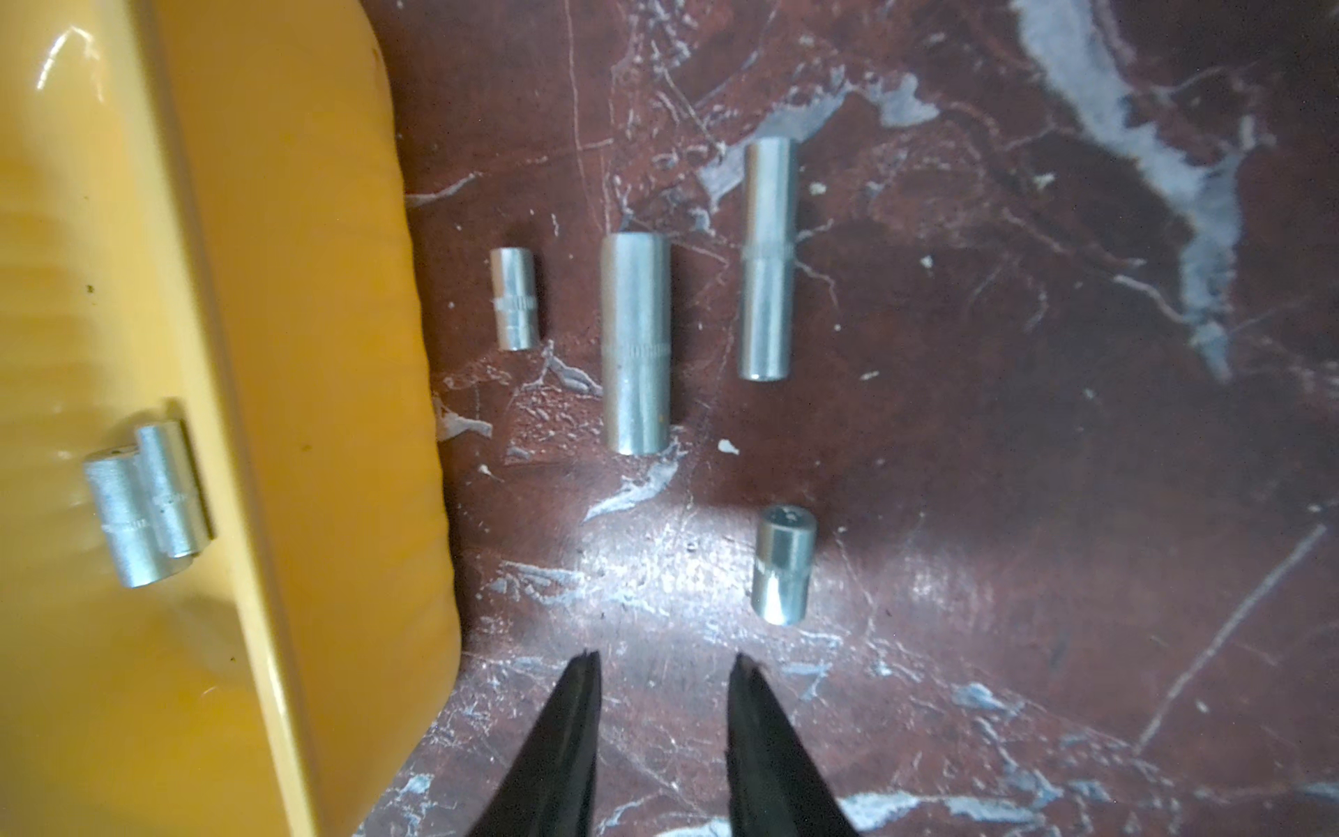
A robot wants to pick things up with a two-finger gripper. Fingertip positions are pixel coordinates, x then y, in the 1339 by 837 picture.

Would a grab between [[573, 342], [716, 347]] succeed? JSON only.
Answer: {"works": true}

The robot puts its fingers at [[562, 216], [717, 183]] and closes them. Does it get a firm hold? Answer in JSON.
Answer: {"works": false, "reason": "slips"}

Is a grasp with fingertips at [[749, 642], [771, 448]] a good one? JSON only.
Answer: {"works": true}

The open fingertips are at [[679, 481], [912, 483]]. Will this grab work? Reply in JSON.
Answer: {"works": false, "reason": "slips"}

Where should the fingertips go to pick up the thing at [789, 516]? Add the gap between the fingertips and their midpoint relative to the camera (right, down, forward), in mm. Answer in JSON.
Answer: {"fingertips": [[713, 541], [856, 570]], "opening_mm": 36, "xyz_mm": [32, 35, 123]}

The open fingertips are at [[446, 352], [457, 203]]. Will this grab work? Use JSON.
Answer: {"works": false, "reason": "misses"}

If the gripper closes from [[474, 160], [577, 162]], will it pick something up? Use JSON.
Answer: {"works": false, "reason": "misses"}

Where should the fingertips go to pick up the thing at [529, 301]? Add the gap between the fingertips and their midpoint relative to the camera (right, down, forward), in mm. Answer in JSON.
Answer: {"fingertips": [[475, 300], [579, 299]], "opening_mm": 32, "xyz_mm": [-36, -28, 128]}

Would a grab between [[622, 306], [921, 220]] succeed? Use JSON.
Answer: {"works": false, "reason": "blocked"}

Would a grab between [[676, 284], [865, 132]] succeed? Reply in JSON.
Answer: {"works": false, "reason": "blocked"}

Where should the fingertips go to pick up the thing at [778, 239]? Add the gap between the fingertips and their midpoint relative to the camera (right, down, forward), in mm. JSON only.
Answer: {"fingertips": [[705, 278], [836, 274]], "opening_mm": 30, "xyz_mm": [26, -30, 110]}

